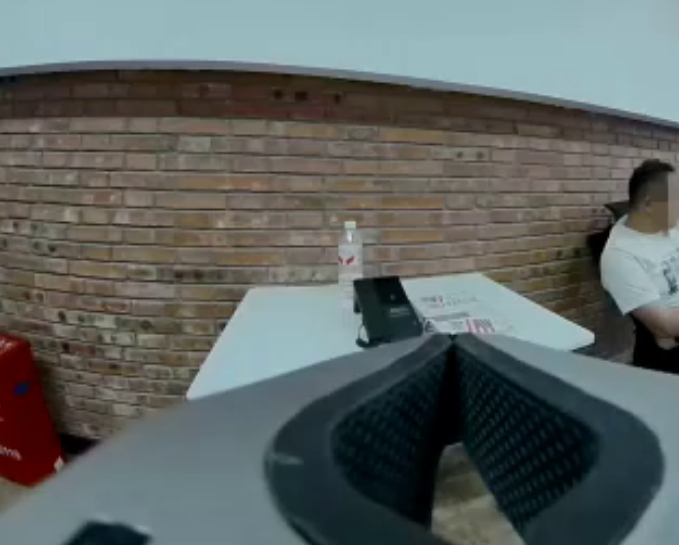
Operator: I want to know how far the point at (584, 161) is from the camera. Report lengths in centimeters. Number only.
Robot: 110.0
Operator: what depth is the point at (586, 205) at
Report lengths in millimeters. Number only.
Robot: 1150
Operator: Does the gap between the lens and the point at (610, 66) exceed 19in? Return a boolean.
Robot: True
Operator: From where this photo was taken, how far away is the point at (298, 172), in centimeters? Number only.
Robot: 106.6
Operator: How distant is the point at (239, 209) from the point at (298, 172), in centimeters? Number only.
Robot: 22.3
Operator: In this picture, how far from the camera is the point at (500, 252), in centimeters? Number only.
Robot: 117.3
